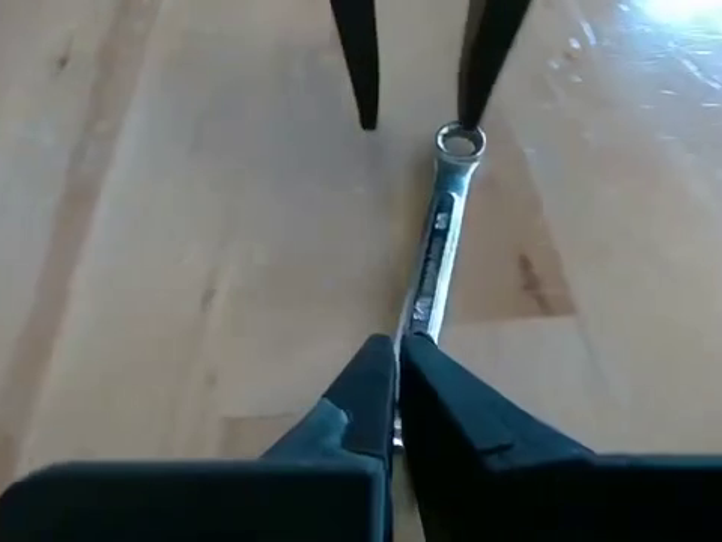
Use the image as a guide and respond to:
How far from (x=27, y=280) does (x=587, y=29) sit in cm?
13.7

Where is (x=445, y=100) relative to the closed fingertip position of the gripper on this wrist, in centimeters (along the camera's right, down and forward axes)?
(1.1, -5.8, 0.2)

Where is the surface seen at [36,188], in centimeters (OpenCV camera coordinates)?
(-6.7, -1.7, 9.8)

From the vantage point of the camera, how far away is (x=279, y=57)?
0.116 meters

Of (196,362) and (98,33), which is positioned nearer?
(196,362)

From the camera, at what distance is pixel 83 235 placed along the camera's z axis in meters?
0.093

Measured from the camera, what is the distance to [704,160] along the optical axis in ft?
0.330

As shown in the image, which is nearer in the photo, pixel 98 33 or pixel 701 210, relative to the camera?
pixel 701 210

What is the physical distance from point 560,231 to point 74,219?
0.311ft

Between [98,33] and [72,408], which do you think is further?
[98,33]

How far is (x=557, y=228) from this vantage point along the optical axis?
93mm

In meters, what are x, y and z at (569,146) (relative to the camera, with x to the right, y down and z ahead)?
(0.044, -0.026, 0.103)

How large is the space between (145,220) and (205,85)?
3.8cm

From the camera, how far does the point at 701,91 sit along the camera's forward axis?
0.362 feet

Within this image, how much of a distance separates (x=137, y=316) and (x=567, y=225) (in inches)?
3.19

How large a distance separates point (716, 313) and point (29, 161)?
13.7cm

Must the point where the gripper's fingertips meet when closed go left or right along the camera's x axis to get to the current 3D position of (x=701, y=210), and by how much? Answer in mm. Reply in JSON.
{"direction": "right", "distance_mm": 58}

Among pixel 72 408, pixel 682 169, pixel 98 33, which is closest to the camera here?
pixel 72 408

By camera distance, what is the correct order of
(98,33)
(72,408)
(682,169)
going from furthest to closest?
(98,33)
(682,169)
(72,408)

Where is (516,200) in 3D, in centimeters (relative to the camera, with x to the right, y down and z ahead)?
(3.1, -1.4, 9.6)

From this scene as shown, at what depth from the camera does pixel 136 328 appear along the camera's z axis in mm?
84

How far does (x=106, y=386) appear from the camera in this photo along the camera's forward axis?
0.079m

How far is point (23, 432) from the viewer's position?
7.5cm

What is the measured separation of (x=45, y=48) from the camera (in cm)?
11.9

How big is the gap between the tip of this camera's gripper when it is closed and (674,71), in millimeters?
92
